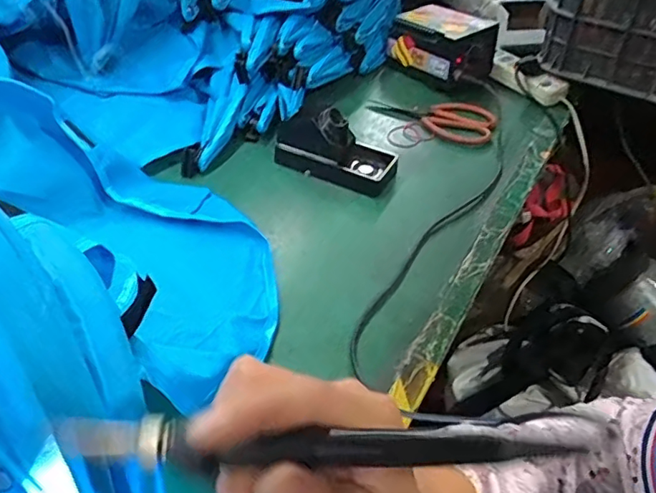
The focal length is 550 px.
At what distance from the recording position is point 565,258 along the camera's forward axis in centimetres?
96.9

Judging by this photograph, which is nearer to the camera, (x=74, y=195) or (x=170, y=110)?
(x=74, y=195)

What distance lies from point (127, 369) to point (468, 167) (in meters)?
0.53

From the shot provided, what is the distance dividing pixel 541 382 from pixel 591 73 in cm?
48.6

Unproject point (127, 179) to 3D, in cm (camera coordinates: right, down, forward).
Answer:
(-22.9, -7.6, 62.6)

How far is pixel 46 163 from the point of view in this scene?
584 mm

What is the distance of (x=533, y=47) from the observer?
784mm

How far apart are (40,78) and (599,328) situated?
0.92 meters

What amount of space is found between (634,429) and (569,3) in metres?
0.54

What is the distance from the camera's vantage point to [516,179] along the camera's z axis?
70.5 centimetres

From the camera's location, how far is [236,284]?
56.1 cm

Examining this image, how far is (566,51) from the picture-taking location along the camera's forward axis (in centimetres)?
73.9

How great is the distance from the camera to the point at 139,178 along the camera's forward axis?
0.64m

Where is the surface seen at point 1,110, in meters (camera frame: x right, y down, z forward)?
(-0.333, -0.139, 0.560)

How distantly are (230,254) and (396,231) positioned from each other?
0.21 metres

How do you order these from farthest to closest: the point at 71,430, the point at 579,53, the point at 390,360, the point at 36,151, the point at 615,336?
the point at 615,336 > the point at 579,53 > the point at 36,151 > the point at 390,360 > the point at 71,430

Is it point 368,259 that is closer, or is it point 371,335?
point 371,335

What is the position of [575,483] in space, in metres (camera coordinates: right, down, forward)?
(0.145, 0.139, 0.321)

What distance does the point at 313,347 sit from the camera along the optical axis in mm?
534

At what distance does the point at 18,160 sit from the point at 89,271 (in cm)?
25.3

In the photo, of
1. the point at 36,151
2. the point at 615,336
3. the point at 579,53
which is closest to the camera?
the point at 36,151

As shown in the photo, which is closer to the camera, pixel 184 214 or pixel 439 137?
pixel 184 214

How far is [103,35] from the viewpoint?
28.24 inches
